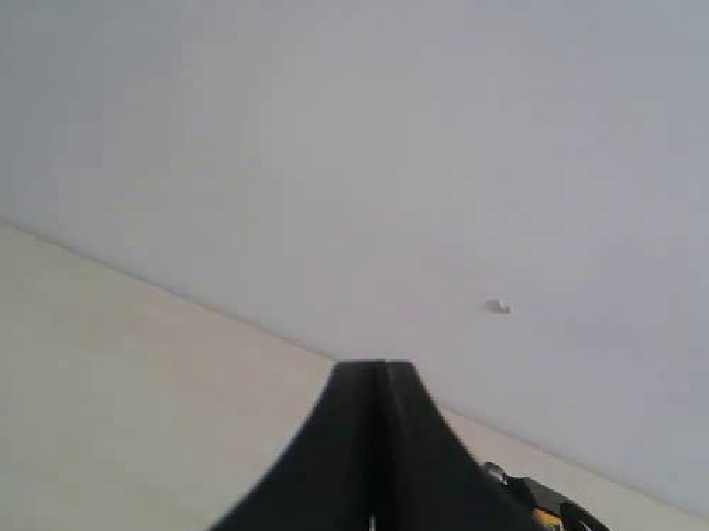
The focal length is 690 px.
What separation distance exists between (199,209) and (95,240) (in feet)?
0.368

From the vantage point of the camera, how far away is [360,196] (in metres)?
0.608

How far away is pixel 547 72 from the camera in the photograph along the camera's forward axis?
0.537 meters

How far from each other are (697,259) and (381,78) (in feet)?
0.998

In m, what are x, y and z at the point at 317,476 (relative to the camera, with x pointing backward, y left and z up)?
(-0.081, 0.004, -0.024)

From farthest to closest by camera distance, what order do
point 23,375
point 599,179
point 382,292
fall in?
point 382,292
point 599,179
point 23,375

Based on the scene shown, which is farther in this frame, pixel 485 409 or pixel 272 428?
pixel 485 409

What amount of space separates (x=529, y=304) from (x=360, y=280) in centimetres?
15.4

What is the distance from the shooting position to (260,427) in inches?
21.68

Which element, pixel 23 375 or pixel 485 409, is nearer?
pixel 23 375

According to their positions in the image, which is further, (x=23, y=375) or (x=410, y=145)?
(x=410, y=145)

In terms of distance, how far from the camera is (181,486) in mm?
460

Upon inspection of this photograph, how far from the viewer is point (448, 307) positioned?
0.637 m

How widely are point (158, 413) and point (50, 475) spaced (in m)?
0.100

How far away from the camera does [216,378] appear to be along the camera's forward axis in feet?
1.931

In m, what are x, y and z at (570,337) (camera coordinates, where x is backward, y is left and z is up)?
(-0.629, -0.195, -0.065)

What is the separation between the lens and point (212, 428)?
0.525 meters

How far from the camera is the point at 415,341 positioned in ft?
2.159

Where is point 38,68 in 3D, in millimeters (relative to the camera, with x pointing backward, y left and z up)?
(-609, 275, 173)

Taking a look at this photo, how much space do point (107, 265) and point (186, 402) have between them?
20.3cm

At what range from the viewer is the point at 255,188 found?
621mm

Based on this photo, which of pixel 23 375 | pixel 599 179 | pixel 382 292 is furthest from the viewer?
pixel 382 292

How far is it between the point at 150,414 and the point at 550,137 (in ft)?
1.229
